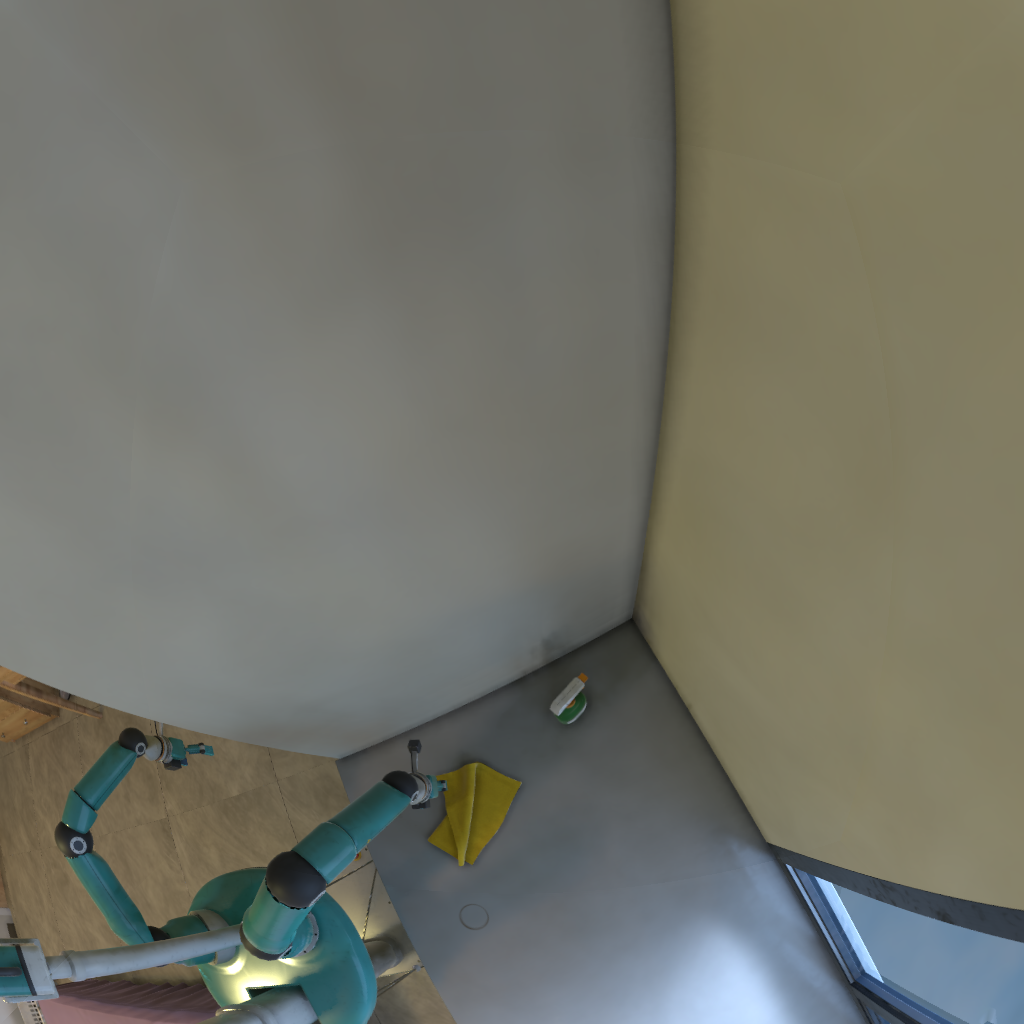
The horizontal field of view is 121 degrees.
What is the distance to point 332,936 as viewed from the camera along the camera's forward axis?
2.404 ft

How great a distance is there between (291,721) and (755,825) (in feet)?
3.402

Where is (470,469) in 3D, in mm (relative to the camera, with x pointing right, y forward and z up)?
(-41, 473, 42)

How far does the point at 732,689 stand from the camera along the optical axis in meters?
0.714

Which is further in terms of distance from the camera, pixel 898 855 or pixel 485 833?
pixel 485 833

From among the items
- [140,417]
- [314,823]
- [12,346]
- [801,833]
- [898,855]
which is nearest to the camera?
[12,346]

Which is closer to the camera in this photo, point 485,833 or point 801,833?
point 801,833

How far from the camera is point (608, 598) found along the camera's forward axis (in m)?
0.978

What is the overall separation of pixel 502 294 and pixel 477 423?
12.7cm

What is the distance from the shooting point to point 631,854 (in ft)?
2.935

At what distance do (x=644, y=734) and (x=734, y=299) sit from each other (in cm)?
100.2

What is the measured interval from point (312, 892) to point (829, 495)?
0.794 metres

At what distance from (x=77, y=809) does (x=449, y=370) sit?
3.700 feet

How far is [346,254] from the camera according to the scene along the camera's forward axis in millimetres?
258

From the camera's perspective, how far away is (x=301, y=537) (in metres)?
0.435

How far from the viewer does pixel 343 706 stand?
0.823 metres

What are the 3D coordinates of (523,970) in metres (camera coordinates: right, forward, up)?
(0.027, 0.774, -1.067)

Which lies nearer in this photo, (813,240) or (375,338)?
(813,240)

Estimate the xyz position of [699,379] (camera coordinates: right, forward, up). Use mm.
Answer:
(181, 434, 128)

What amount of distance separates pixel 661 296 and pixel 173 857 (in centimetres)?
273.7

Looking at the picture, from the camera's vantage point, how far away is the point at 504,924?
0.846 meters

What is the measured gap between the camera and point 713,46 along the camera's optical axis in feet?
0.601

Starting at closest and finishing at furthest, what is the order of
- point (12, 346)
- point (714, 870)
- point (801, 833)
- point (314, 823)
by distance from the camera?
point (12, 346) < point (801, 833) < point (714, 870) < point (314, 823)
